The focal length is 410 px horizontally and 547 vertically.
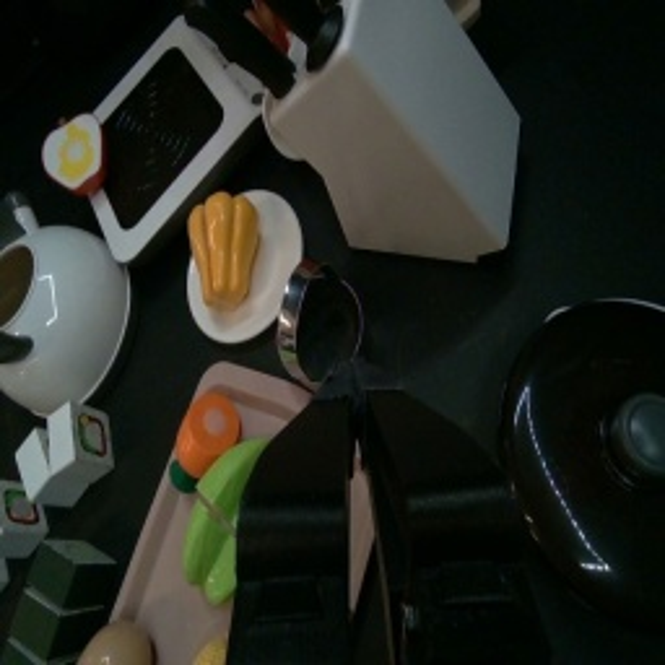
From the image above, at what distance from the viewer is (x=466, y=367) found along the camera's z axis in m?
0.251

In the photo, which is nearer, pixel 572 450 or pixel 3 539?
pixel 572 450

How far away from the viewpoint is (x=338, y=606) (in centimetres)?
6.9

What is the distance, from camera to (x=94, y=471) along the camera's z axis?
29.8cm

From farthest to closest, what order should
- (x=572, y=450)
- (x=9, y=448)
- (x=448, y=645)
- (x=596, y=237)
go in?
1. (x=9, y=448)
2. (x=596, y=237)
3. (x=572, y=450)
4. (x=448, y=645)

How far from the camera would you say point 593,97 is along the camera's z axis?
0.280 m

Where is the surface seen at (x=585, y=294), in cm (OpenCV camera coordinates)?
(15.0, -1.6, 24.2)

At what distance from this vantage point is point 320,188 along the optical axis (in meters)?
0.328

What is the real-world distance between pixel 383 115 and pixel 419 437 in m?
0.138

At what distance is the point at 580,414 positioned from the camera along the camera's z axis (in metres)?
0.197

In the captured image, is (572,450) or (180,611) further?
(180,611)

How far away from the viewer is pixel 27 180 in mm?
461

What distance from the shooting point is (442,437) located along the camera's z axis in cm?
9.3

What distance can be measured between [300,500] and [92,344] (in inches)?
11.63

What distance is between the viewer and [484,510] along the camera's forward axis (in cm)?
7.3

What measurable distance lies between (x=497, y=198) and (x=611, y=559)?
15.0 centimetres

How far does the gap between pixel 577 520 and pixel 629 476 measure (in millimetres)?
26

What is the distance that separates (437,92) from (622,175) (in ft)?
0.458

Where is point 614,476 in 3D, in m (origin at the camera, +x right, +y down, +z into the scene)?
(0.128, 0.050, 0.185)

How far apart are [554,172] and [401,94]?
0.461ft

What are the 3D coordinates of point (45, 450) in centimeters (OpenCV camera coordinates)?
(-20.8, 6.5, 29.1)

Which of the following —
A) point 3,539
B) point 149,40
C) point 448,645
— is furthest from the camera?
point 149,40
